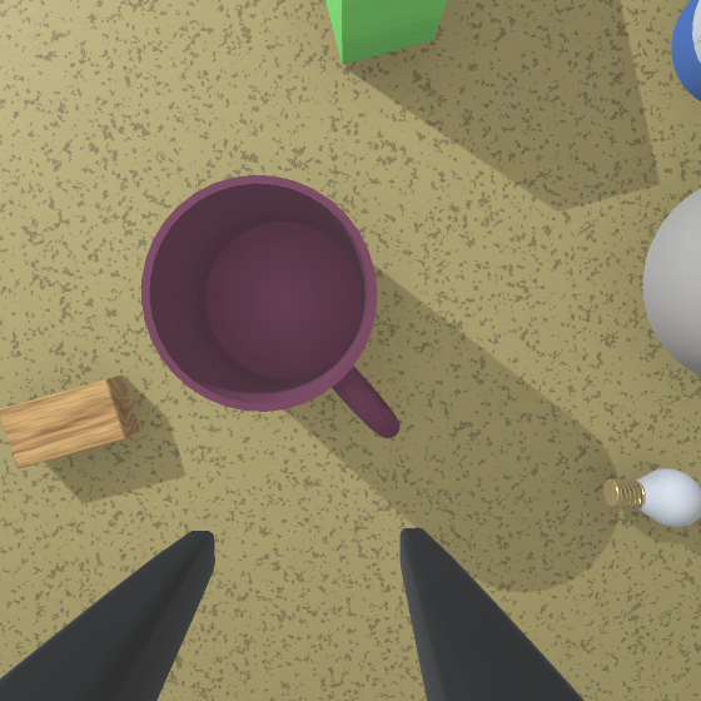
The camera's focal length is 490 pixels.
<question>Estimate the camera's range to the block at <69, 422>. In inches, please.</question>
<answer>9.3 inches</answer>
<question>What's the depth of the mug at <264, 298> in this frame (inches)?</question>
<answer>9.7 inches</answer>
<question>From the camera, how far is pixel <322, 60> (inches)?</question>
<answer>9.6 inches</answer>
<question>Work out which of pixel <596, 417> and pixel <414, 18> is closer to the camera.</question>
<answer>Pixel <414, 18></answer>
